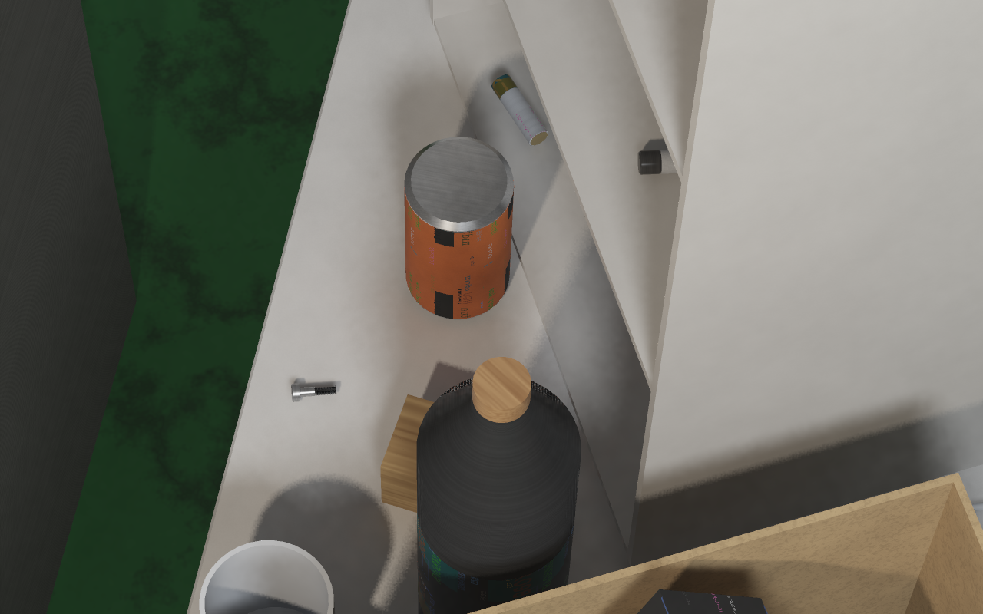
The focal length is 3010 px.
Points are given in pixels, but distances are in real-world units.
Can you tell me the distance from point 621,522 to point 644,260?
23.3cm

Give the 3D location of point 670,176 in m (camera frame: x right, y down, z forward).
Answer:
(0.100, -0.073, 1.686)

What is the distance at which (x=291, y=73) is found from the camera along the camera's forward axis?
305.3cm

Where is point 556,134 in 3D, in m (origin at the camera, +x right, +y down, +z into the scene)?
(0.037, -0.097, 1.698)

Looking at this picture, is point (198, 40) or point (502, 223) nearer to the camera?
point (502, 223)

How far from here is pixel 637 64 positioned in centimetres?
145.6

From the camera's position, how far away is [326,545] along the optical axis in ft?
6.003

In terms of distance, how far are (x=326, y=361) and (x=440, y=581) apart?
0.806 feet

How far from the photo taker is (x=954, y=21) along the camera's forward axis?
4.465ft

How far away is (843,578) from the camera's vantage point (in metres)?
1.694

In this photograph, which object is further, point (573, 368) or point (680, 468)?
point (573, 368)

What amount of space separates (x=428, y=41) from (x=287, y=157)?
3.346 feet

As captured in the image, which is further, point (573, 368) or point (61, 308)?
point (61, 308)

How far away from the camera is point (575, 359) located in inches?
74.18

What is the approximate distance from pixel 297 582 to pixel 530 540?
205mm

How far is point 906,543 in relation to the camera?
1.675 metres

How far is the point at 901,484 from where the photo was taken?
72.81 inches

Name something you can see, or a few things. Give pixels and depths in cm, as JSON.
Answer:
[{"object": "battery", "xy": [519, 110], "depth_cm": 195.2}, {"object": "bolt", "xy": [309, 391], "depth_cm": 186.9}]
